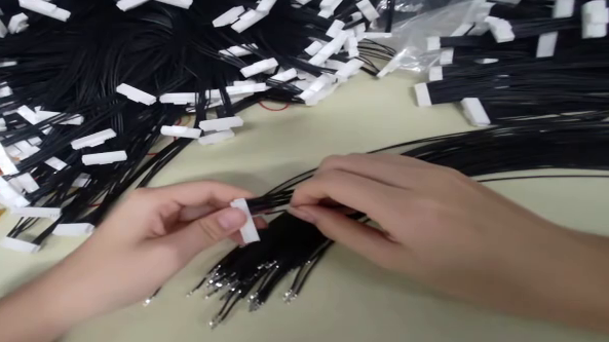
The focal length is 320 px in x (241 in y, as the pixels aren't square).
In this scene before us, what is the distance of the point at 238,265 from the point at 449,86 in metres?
0.247

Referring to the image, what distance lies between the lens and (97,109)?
0.696 ft

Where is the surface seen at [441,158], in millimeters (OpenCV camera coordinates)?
(84, -13, 246)

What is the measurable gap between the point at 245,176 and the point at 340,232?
0.099 metres

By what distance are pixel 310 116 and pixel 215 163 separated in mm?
104

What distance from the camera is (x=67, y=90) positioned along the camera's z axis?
198mm

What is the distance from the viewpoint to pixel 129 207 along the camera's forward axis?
14.7 centimetres

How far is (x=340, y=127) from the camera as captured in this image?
28.6 centimetres

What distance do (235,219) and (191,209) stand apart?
3.7 cm

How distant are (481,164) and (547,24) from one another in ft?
0.504

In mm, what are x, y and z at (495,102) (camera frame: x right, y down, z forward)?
(136, -71, 289)

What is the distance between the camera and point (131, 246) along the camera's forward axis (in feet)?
0.460

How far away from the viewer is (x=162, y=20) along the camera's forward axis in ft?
0.775

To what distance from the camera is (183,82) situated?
0.781 ft

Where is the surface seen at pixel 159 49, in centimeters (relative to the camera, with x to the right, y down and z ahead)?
(-11.8, -13.4, 23.7)

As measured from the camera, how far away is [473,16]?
0.314 m

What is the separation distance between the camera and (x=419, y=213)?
5.47 inches
